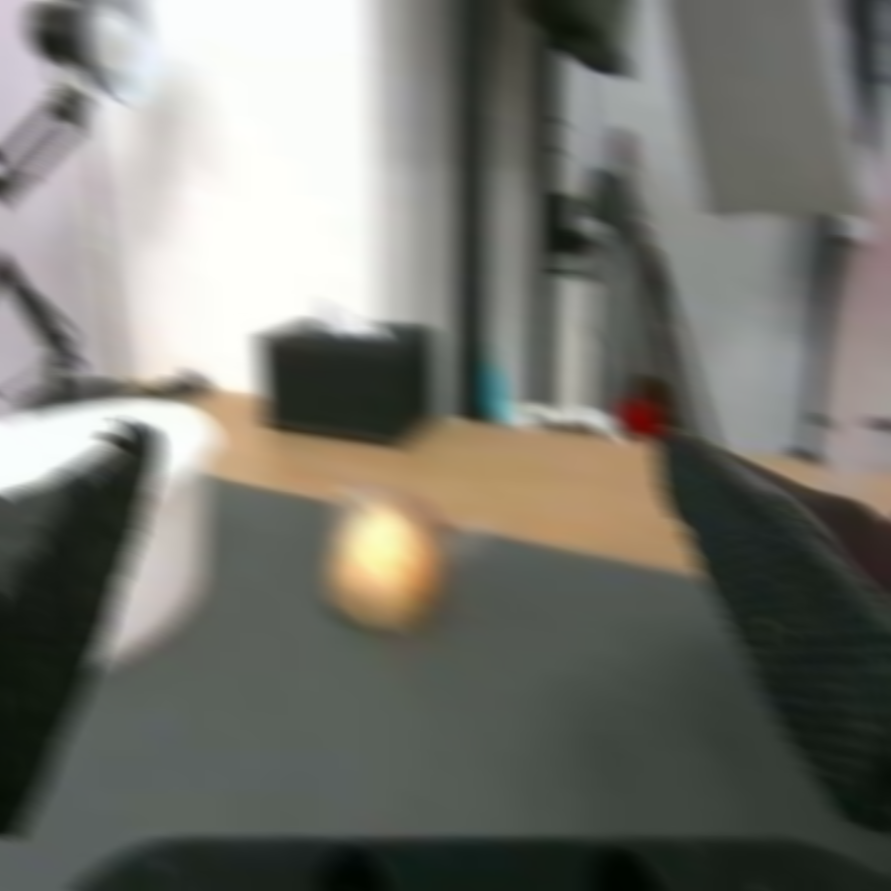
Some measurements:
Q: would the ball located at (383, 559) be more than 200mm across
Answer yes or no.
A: no
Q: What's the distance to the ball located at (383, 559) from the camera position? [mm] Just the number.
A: 415
